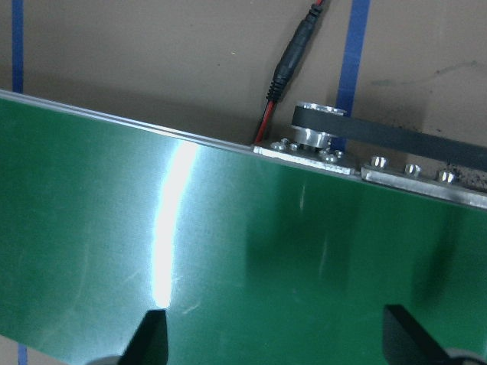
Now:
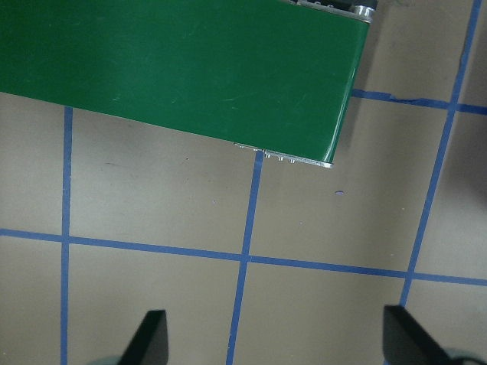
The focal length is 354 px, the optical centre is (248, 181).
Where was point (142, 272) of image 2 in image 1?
out of view
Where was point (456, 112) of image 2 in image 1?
out of view
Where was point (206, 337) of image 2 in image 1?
out of view
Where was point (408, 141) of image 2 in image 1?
out of view
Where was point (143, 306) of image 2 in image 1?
out of view
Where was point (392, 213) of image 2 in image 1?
out of view
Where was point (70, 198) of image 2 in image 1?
out of view
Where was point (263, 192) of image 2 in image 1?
out of view
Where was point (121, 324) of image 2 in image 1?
out of view
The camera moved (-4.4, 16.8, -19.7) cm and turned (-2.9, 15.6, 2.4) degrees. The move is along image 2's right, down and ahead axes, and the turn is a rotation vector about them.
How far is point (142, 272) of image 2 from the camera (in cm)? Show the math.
Same point in image 1: out of view, so can't triangulate
Depth by eye ≈ 49.7 cm
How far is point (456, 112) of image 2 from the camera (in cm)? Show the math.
Same point in image 1: out of view, so can't triangulate
Depth by eye ≈ 45.8 cm
